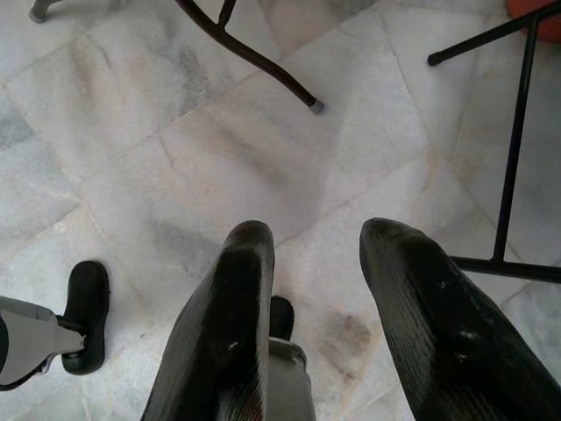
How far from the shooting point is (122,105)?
2.333 ft

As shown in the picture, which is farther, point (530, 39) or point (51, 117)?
point (51, 117)

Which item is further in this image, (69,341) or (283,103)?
(283,103)

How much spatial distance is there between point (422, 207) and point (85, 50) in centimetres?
75.4

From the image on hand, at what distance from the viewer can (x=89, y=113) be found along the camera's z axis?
0.708m

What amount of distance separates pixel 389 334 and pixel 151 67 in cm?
77.2

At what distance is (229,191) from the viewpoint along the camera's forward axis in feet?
2.247

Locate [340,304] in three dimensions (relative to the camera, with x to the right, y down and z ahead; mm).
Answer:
(111, 179, 654)

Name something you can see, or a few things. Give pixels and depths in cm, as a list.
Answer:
- floor tiles (264,149): 69.8 cm

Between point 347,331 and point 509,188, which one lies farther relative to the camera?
point 347,331

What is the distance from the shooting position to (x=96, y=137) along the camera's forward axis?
700 millimetres

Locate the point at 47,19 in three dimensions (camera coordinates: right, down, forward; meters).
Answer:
(-0.489, -0.395, 0.743)

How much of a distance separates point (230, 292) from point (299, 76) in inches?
28.25

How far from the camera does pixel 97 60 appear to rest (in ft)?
2.385

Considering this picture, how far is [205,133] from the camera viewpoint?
0.702 metres

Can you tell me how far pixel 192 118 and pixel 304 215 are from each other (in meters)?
0.294

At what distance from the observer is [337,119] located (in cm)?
70.9

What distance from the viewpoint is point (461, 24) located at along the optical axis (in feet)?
2.446
